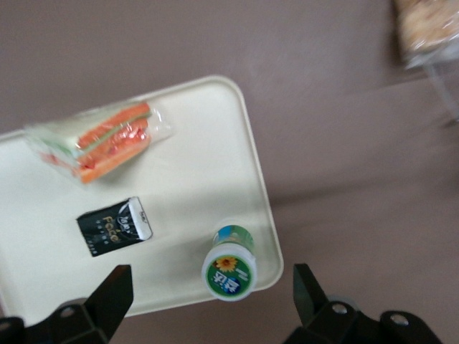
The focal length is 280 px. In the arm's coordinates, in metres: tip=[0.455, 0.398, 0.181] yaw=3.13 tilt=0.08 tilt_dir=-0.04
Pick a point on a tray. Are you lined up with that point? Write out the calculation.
Tray: at (196, 179)
Where the gripper would land: (237, 196)
Gap right in the picture ≈ -0.050 m
Gap up in the picture ≈ 0.021 m
Picture right, in the arm's axes = (cos(yaw), sin(yaw)) = (cos(3.13), sin(3.13)) = (-1.000, 0.012)
Picture up, in the arm's axes = (-sin(yaw), cos(yaw)) = (-0.012, -1.000)
Move = gap right × picture right + gap up × picture up = -0.050 × (-1.000, 0.012) + 0.021 × (-0.012, -1.000) = (0.050, -0.022) m
Target = tip + move = (0.455, 0.398) + (0.050, -0.022) = (0.505, 0.376) m
Distance to move = √(0.050² + (-0.022)²) = 0.055 m
Lined up (within 0.02 m)? 0.055 ≥ 0.02, so no
